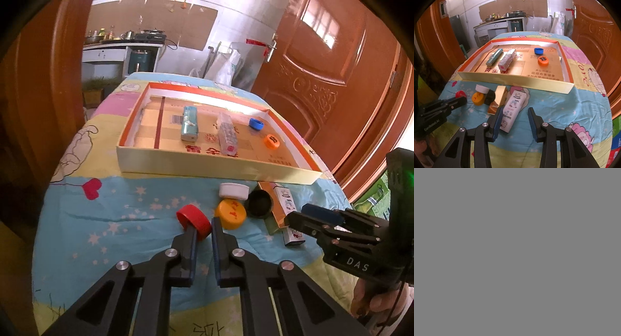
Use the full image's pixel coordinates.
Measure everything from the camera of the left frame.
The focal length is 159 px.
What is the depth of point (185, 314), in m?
0.084
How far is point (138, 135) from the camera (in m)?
0.194
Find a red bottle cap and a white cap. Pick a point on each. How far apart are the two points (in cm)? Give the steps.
Red bottle cap: pixel (194, 221), depth ≈ 11.0 cm
White cap: pixel (233, 190), depth ≈ 14.8 cm
Gap in the image plane ≈ 4.0 cm
Depth gap = 14.8 − 11.0 = 3.8 cm
Total distance = √(gap in the image plane² + depth gap²) = √(4.0² + 3.8²) = 5.5 cm
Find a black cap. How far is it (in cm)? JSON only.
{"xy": [260, 204], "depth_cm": 15.8}
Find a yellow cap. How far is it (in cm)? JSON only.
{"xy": [231, 213], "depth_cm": 14.5}
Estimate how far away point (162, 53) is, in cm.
137.7
